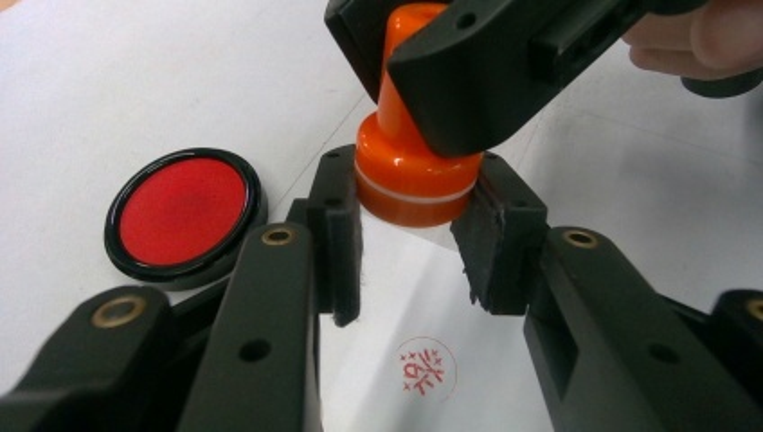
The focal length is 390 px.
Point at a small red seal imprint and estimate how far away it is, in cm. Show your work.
Pixel: (425, 355)
Opposite edges: (426, 337), (426, 396)
Apparent size = 396 - 337 = 59 px
True size ≈ 2.0 cm
Distance from the camera = focal length × true size / apparent size = 390 × 2.0 / 59 = 13.2 cm
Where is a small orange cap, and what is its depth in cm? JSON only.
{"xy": [414, 184], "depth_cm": 8.5}
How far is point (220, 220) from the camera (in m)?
0.17
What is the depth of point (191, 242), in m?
0.16
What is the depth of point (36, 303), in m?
0.17
